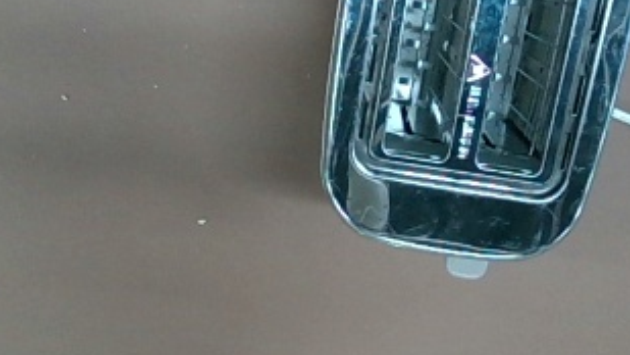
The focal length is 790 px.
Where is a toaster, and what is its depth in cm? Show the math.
Location: (492, 47)
Opposite edges: (338, 1), (628, 44)
Span in the image = sqrt((628 - 338)**2 + (44 - 1)**2) = 293 px
Physical span ~ 15.6 cm
Depth = focal length * physical span / span in the image = 790 * 15.6 / 293 = 42.1 cm
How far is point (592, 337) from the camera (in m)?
0.648
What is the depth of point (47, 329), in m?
0.666
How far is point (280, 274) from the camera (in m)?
0.646
